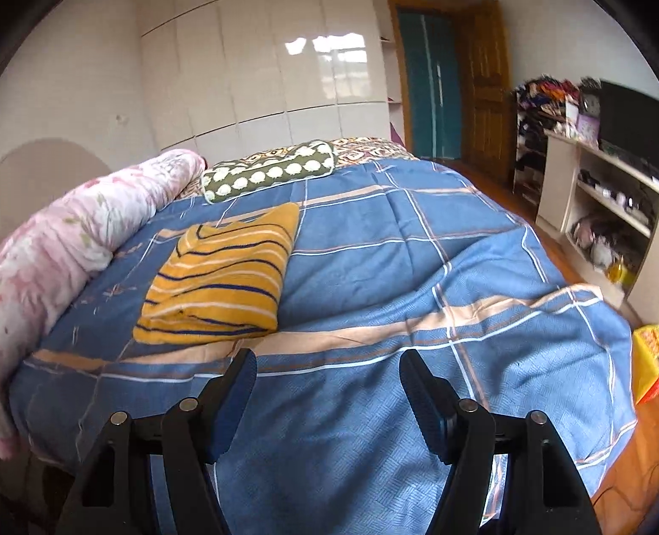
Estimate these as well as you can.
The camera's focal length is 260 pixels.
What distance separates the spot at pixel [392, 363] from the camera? 22.8 cm
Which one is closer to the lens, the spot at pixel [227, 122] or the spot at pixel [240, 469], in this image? The spot at pixel [240, 469]
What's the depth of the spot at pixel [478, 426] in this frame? 5.8 cm
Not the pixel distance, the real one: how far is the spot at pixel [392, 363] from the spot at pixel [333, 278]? 14.9 cm
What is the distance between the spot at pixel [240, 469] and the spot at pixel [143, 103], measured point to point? 268.9 cm
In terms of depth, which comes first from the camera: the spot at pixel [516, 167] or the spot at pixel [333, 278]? The spot at pixel [333, 278]
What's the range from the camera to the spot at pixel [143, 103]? 154.3 cm
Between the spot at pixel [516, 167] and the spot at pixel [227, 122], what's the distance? 254.1 cm
